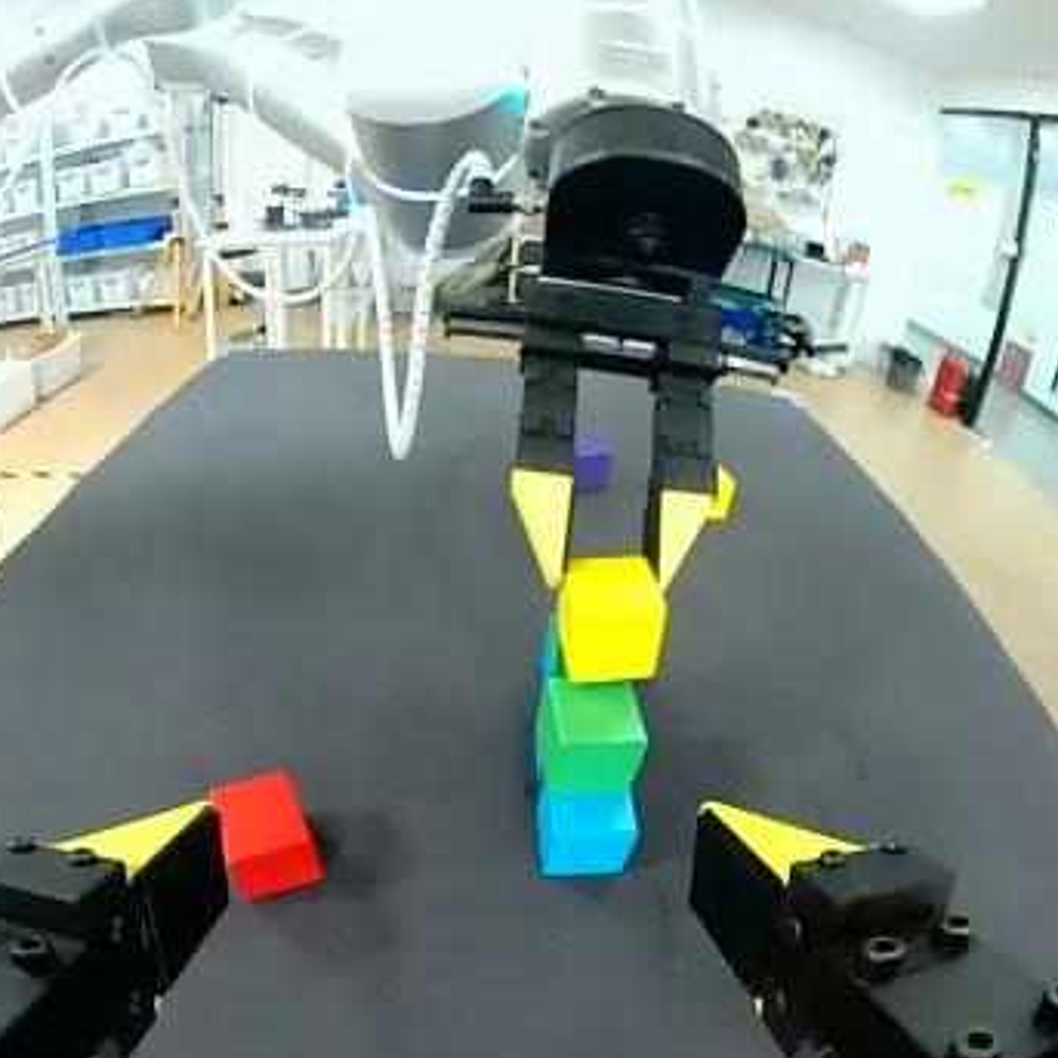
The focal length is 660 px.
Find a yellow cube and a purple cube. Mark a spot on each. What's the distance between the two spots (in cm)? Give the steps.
Yellow cube: pixel (609, 593), depth ≈ 20.8 cm
Purple cube: pixel (596, 470), depth ≈ 44.8 cm
Offset across the image ≈ 9.2 cm
Depth offset = 44.8 - 20.8 = 24.0 cm
Distance = sqrt(offset across the image^2 + depth offset^2) = sqrt(9.2^2 + 24.0^2) = 25.7 cm
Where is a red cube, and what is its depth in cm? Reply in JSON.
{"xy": [266, 837], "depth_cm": 19.2}
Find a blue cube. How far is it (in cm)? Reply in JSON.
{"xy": [590, 831], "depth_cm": 20.8}
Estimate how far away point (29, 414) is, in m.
2.38
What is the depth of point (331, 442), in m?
0.49
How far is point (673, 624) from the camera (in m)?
0.34
